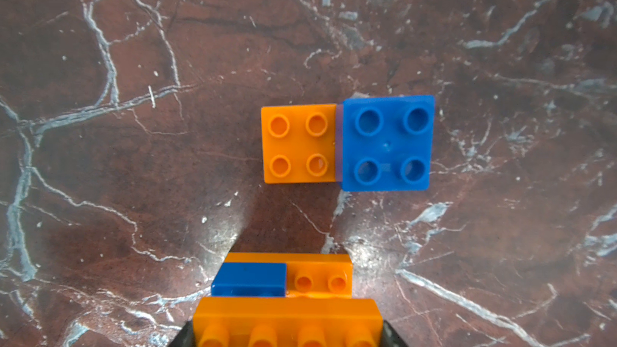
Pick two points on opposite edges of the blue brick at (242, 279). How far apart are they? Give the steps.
True size ≈ 3.1 cm
Endpoints: (214, 279), (286, 280)
Size in pixels = √((286 − 214)² + (280 − 279)²) = 72 px
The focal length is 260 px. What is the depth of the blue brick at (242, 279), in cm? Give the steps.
Depth = focal length × true size / size in pixels = 260 × 3.1 / 72 = 11.2 cm
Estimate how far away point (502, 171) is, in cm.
12.1
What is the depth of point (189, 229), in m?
0.134
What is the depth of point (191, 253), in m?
0.137
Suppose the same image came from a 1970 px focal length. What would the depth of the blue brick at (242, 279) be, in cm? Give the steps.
Depth = focal length × true size / size in pixels = 1970 × 3.1 / 72 = 84.8 cm
